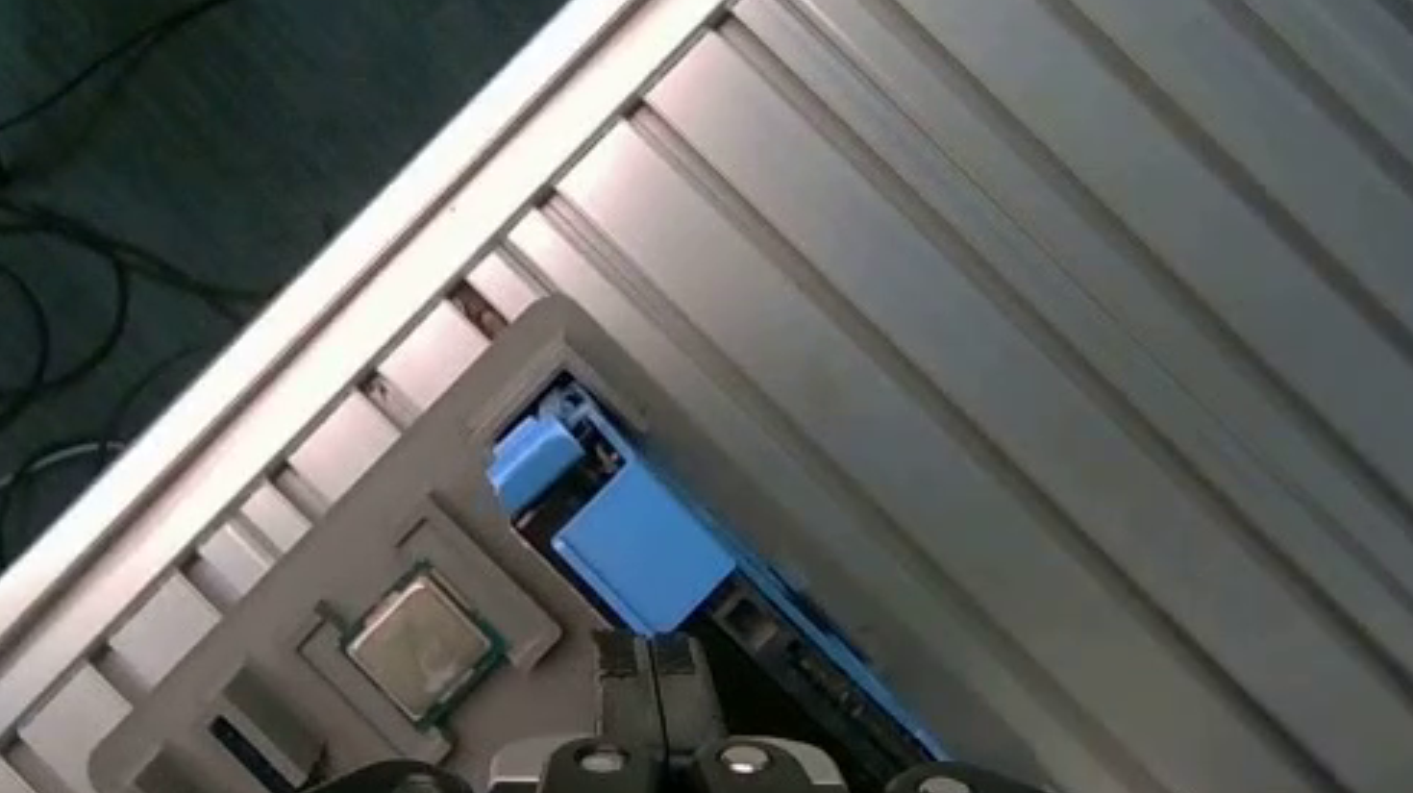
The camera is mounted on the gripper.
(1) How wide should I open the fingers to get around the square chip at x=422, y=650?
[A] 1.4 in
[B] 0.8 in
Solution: A
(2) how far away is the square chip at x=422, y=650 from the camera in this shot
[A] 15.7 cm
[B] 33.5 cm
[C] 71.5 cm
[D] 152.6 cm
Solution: B
